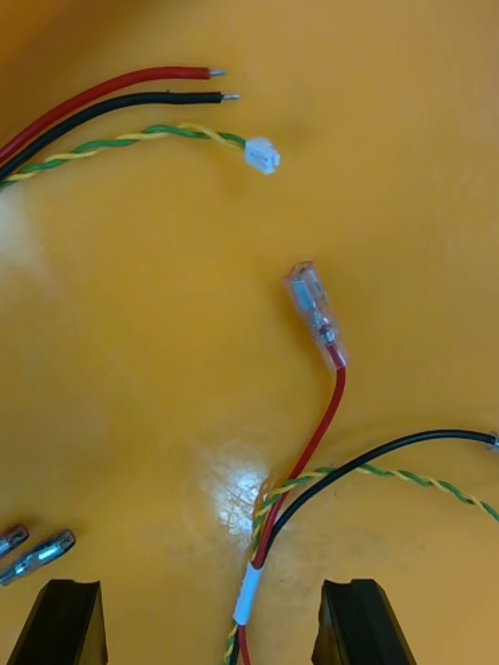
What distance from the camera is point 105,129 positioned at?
9.6cm

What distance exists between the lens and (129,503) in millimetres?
132

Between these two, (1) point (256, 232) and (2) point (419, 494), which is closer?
(1) point (256, 232)

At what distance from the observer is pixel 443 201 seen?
10.7cm

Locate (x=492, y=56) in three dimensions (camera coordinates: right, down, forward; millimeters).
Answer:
(43, -49, 97)

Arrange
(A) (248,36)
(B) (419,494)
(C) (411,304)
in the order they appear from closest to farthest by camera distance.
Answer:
(A) (248,36)
(C) (411,304)
(B) (419,494)

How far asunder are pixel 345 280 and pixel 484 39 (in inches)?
1.92

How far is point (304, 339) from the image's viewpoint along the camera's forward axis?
117mm

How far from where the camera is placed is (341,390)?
121mm

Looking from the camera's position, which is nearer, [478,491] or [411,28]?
[411,28]

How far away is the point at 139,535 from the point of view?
0.136 m

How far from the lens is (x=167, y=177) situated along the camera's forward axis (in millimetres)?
100

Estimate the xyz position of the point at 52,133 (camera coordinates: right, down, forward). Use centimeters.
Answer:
(-3.6, -3.6, 9.4)

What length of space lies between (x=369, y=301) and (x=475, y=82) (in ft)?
0.146

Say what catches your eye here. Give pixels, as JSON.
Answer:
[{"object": "black cable", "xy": [381, 450]}, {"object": "red cable", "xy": [331, 411]}]

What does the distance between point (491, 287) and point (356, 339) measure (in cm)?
3.0

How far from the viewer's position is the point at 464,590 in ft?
0.506

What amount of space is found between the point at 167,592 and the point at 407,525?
6.8cm
